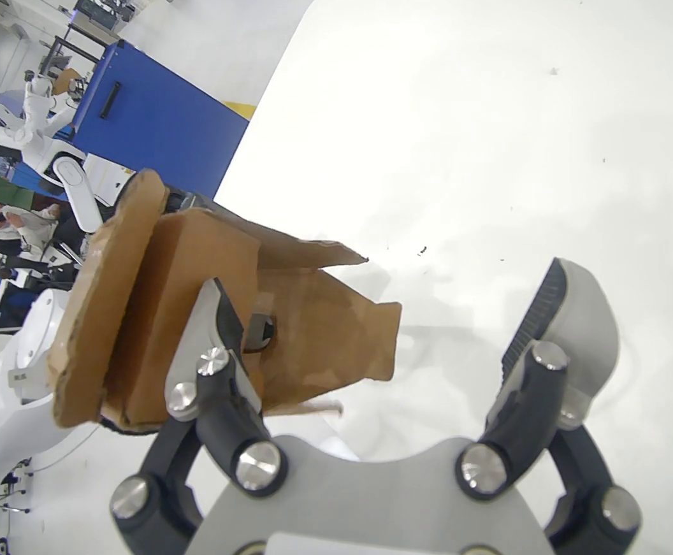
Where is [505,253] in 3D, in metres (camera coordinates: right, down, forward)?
(0.147, -0.021, 0.248)

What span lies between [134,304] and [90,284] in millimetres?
21

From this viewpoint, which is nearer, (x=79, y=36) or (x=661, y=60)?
(x=661, y=60)

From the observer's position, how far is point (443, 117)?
316mm

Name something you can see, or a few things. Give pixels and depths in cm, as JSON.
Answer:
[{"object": "carton", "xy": [308, 320], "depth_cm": 17.8}]

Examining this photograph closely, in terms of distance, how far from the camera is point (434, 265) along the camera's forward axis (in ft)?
0.945

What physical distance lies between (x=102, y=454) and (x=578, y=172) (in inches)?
137.21

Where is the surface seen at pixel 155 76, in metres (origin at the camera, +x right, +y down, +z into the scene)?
(-0.672, -0.747, 1.127)

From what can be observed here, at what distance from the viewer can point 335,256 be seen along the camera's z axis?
0.551ft

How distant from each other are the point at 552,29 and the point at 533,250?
0.226 metres

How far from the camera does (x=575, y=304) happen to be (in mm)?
74

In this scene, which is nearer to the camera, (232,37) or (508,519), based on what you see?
(508,519)

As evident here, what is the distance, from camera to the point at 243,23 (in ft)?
8.900

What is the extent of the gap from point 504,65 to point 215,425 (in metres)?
0.382

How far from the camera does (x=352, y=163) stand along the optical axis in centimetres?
39.2

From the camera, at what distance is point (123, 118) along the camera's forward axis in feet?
3.675

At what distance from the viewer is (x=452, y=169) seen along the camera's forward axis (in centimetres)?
29.7

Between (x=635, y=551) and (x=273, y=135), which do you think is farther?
(x=273, y=135)
